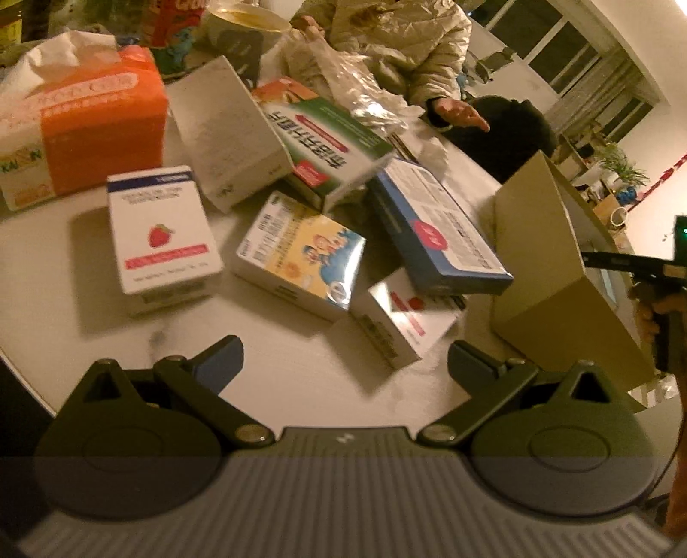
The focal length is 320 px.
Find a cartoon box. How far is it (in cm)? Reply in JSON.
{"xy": [301, 256], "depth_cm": 20.0}
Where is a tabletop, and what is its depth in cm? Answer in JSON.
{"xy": [301, 378], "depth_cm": 18.1}
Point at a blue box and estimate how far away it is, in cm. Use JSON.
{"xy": [438, 228], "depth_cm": 25.1}
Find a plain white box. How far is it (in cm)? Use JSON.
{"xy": [223, 129], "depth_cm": 19.7}
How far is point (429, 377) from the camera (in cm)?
22.8
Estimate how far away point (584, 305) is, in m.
0.222
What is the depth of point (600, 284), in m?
0.375
